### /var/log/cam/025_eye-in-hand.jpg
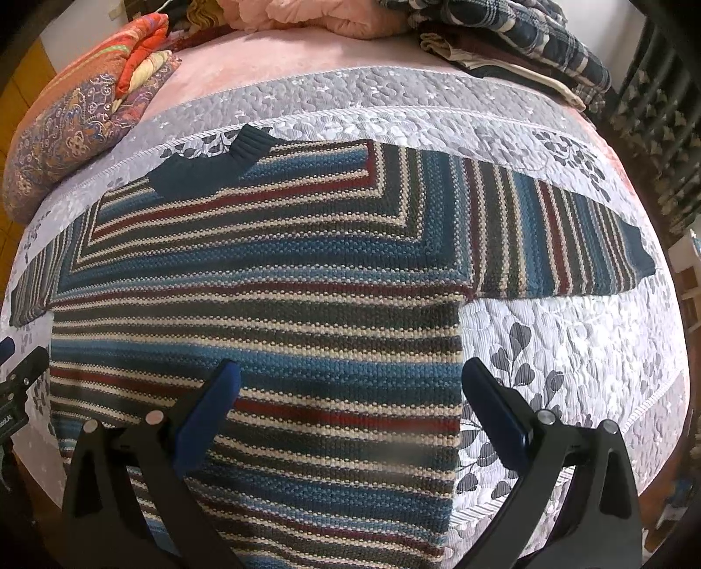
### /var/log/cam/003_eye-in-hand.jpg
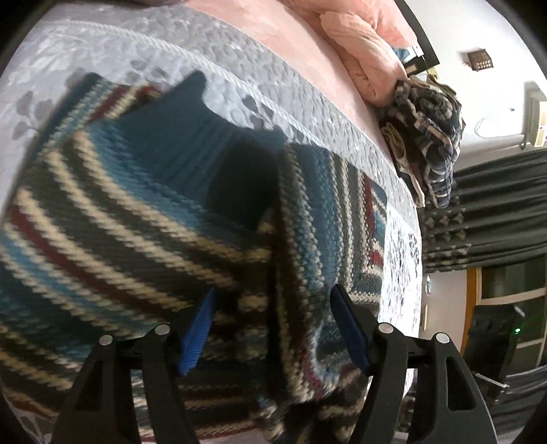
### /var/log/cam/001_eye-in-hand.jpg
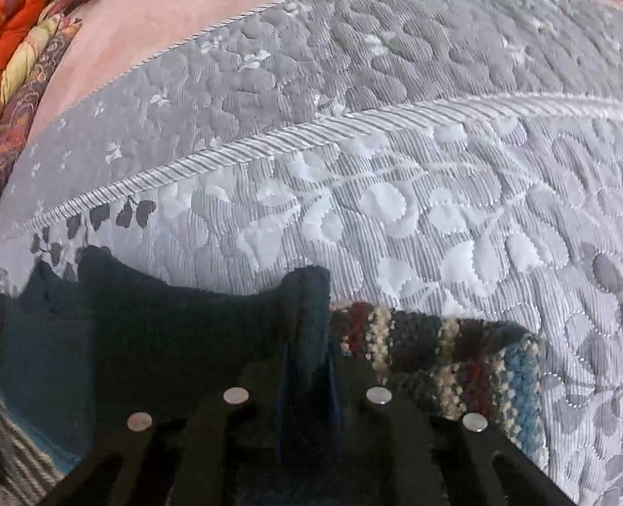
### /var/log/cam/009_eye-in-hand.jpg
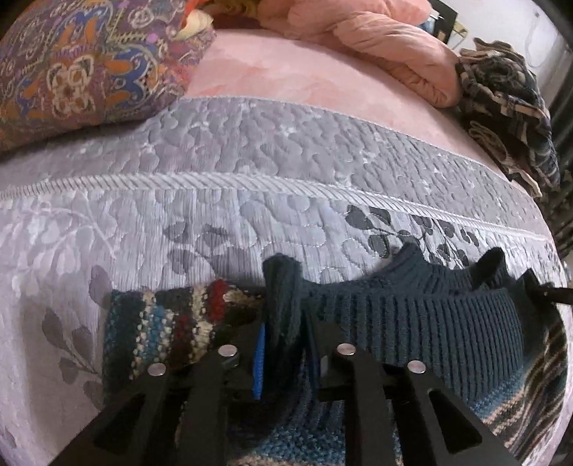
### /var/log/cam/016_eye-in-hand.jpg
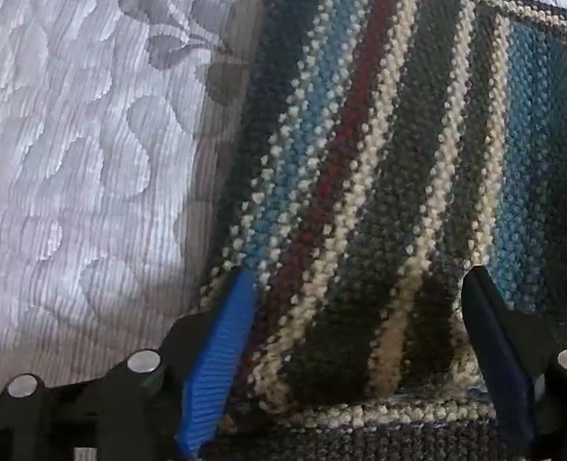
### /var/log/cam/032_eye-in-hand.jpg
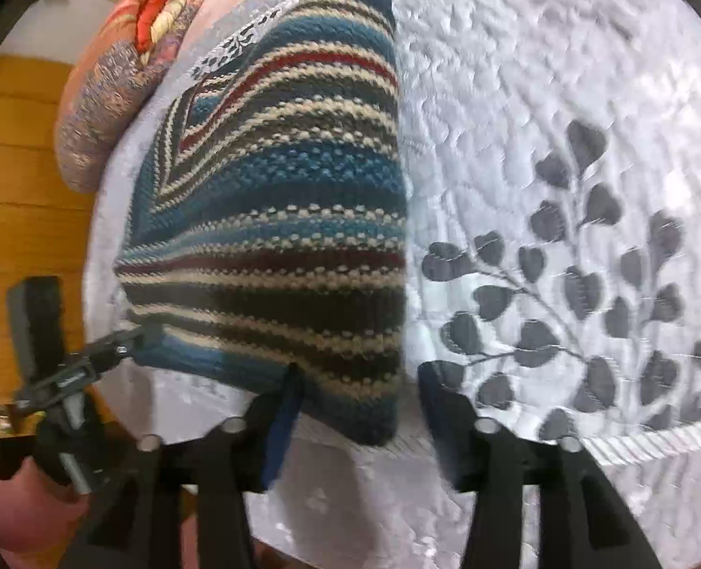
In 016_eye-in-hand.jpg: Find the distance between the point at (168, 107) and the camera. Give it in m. 0.157 meters
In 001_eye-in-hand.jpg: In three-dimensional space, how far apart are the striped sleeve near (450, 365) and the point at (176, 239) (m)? 0.152 meters
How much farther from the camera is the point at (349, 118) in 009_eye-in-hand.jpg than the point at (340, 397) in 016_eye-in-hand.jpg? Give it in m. 0.155 meters
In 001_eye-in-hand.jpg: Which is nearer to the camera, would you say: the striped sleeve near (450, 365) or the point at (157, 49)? the striped sleeve near (450, 365)
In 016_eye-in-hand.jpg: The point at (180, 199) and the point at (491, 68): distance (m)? 0.129 meters
